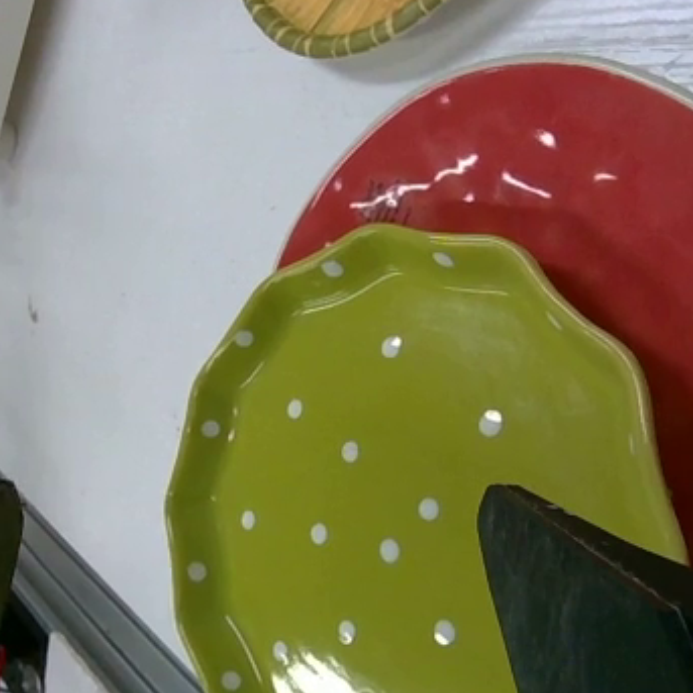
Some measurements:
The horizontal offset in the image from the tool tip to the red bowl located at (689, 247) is 11.0 centimeters right.
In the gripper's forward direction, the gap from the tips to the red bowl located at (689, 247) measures 7.4 centimeters.
